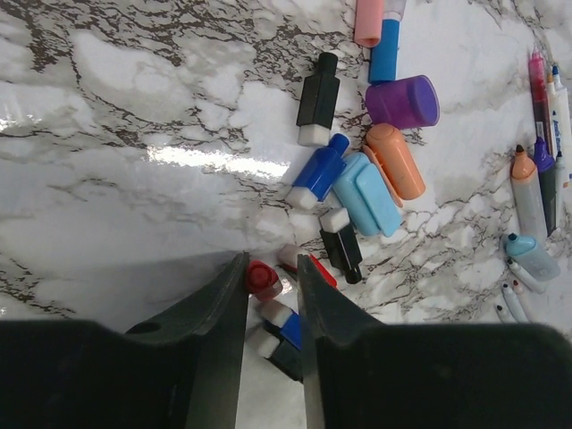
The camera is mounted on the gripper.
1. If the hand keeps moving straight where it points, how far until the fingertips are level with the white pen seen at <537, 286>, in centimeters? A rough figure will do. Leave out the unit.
8
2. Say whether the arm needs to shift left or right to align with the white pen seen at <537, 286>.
right
